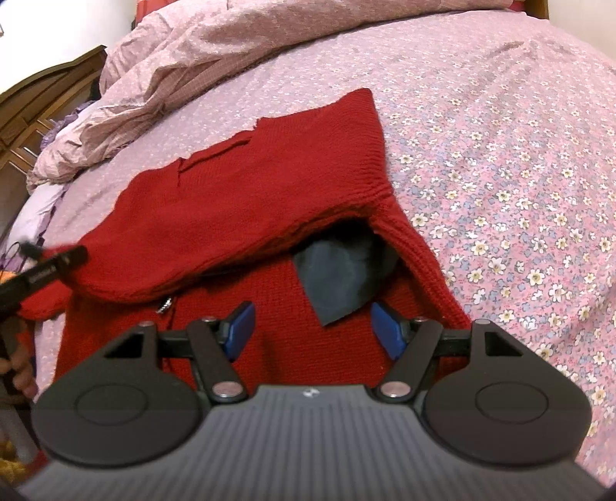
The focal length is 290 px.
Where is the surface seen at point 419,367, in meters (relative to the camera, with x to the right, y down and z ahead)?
(0.027, 0.033, 0.064)

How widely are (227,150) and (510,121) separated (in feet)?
1.047

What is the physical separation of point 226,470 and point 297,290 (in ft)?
0.487

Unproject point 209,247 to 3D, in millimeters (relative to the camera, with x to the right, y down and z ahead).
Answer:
(-79, 7, 211)

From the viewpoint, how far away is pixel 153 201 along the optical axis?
1.060 ft

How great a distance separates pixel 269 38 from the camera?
0.533 m

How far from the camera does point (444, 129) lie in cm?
23.1

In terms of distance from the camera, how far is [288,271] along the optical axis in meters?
0.192

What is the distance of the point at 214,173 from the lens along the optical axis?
12.31 inches

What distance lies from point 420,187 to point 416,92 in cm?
15.3

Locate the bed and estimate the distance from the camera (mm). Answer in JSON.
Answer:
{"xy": [500, 153], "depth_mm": 191}

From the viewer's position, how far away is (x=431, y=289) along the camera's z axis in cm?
14.0

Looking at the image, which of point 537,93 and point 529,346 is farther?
point 537,93

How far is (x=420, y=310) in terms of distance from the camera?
0.479ft

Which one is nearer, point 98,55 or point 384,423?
point 384,423

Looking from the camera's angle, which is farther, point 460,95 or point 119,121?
point 119,121

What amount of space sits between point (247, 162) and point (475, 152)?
22.1cm

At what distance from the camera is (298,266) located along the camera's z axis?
190 mm
